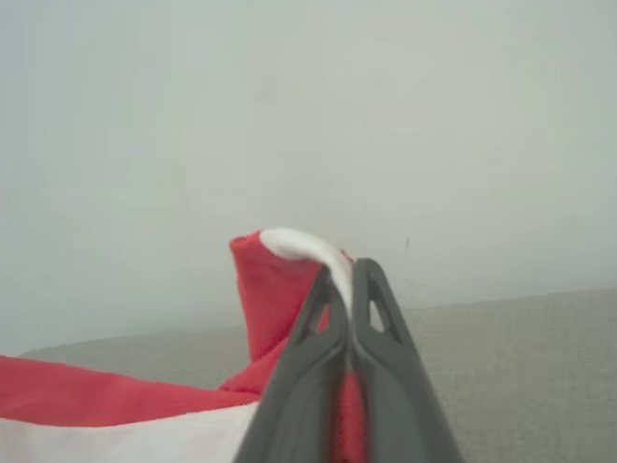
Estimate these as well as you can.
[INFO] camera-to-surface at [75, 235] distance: 719 mm.
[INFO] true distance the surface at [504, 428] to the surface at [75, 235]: 658 mm.
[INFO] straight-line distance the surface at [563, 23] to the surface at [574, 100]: 69 mm.
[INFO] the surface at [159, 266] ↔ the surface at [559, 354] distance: 543 mm.
